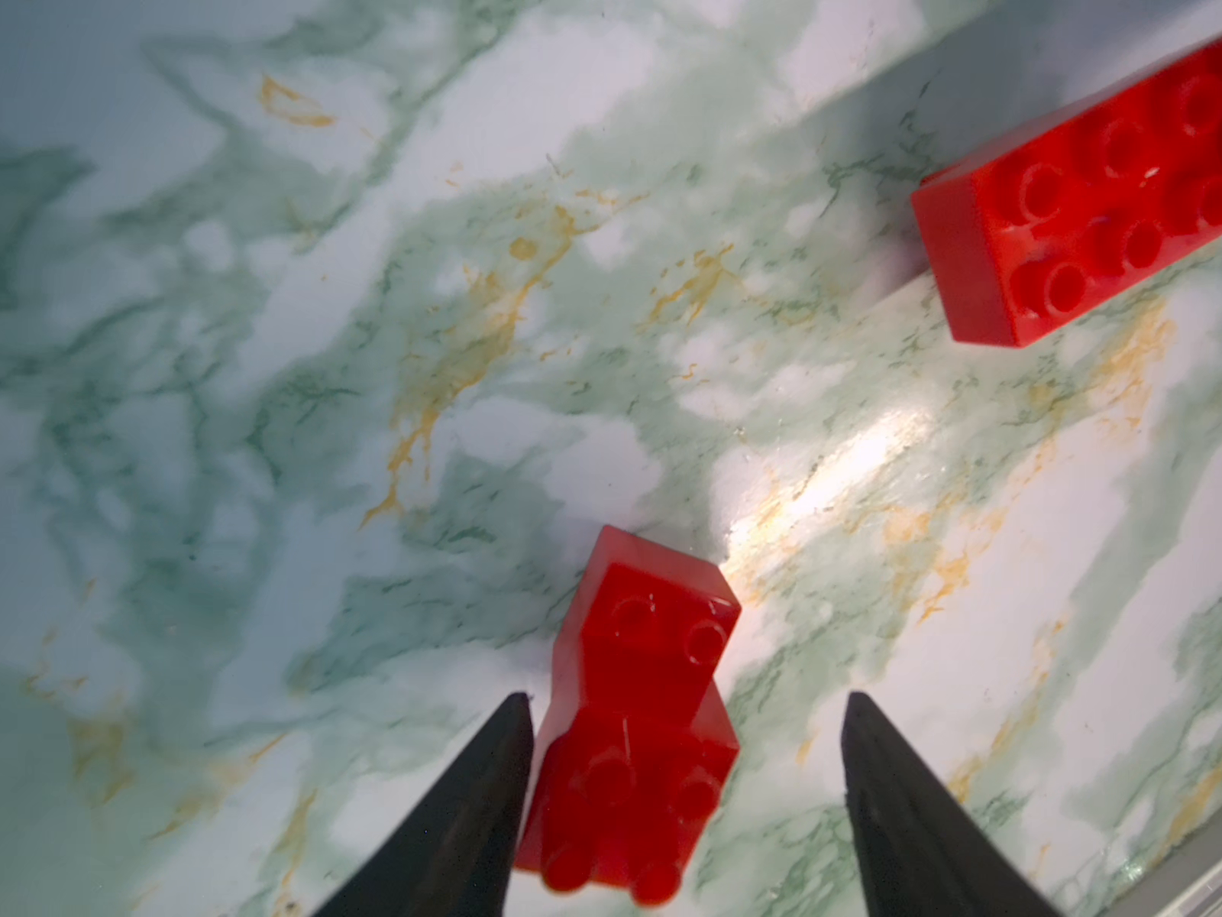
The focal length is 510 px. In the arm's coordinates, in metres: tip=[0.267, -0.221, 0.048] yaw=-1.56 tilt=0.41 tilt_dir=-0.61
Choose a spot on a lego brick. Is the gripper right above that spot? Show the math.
Lego brick: pixel (630, 785)
Where the gripper would land: (677, 721)
Offset right in the picture ≈ -0.011 m
Offset up in the picture ≈ 0.000 m
Picture right, in the arm's axes = (cos(yaw), sin(yaw)) = (cos(-1.56), sin(-1.56)) = (0.011, -1.000)
Picture up, in the arm's axes = (-sin(yaw), cos(yaw)) = (1.000, 0.011)
Move = offset right × picture right + offset up × picture up = -0.011 × (0.011, -1.000) + 0.000 × (1.000, 0.011) = (0.000, 0.011) m
Goal = tip + move = (0.267, -0.221) + (0.000, 0.011) = (0.267, -0.210) m
Length of the move = √(0.000² + 0.011²) = 0.011 m
Lined up (within 0.02 m)? 0.011 < 0.02, so yes
